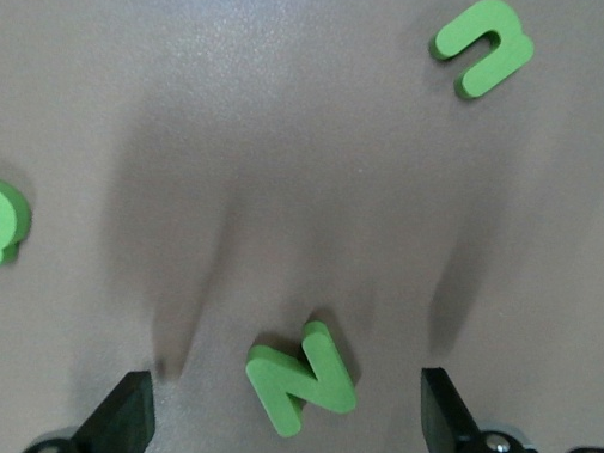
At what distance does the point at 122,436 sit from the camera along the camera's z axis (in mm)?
130

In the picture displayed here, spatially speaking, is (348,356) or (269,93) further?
(348,356)

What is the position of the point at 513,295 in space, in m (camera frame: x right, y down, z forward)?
(0.073, 0.024, 0.158)

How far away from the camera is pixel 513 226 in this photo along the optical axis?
15.2 centimetres

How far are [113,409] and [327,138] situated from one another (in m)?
0.098

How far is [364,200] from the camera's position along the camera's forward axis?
0.148 metres

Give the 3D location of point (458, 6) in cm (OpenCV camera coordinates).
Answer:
(4.8, -6.7, 13.6)

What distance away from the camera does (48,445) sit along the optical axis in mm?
108

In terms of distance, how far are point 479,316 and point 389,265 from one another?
3.7cm

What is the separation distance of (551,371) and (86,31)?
190 millimetres

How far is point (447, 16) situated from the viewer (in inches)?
5.36

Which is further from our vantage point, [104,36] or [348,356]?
[348,356]

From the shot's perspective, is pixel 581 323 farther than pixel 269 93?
Yes

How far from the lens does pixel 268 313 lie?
0.512 feet

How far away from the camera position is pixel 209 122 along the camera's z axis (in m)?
0.141

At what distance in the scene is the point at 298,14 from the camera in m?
0.135

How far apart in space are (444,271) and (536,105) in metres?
0.061

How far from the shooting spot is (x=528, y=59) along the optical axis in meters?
0.132

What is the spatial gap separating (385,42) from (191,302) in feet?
0.338

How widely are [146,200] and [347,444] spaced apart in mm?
111

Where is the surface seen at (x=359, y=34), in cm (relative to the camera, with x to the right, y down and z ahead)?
(1.7, -5.8, 13.7)
